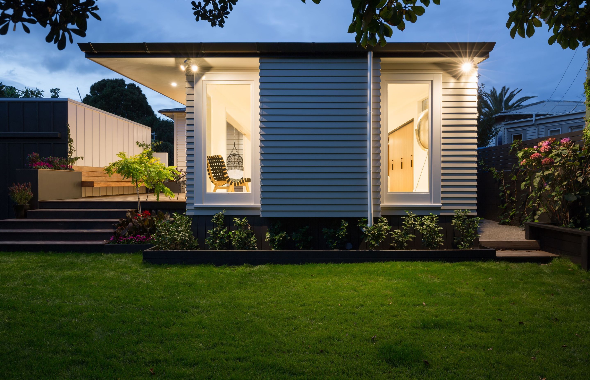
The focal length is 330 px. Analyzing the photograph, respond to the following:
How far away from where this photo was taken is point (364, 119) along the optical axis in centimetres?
462

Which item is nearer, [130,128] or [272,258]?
[272,258]

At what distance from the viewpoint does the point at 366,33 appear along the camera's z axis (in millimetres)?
2184

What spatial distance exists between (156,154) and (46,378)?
9424 mm

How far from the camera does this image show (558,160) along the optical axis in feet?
14.9

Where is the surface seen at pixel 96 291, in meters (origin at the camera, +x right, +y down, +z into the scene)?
(-1.97, 1.01, 3.29)

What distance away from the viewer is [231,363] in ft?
6.76

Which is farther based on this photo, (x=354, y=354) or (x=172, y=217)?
(x=172, y=217)

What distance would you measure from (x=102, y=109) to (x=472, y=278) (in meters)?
35.6

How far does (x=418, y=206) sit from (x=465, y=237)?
76 centimetres

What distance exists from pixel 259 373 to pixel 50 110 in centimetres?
814

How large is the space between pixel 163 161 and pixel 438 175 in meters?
8.67

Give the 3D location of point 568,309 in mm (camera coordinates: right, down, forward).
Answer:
(2408, 1056, 2914)

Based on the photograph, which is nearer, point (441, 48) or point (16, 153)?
point (441, 48)

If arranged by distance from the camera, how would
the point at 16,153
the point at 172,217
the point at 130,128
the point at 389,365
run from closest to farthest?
the point at 389,365, the point at 172,217, the point at 16,153, the point at 130,128

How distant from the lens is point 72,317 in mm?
2709

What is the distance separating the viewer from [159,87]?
620 centimetres

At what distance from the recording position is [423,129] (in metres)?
6.24

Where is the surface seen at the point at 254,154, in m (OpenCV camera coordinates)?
(-0.61, -0.54, 5.03)

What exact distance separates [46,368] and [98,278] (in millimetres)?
1871

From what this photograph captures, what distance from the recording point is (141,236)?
5.24 meters

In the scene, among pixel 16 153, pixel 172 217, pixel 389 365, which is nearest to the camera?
pixel 389 365

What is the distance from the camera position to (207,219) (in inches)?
197
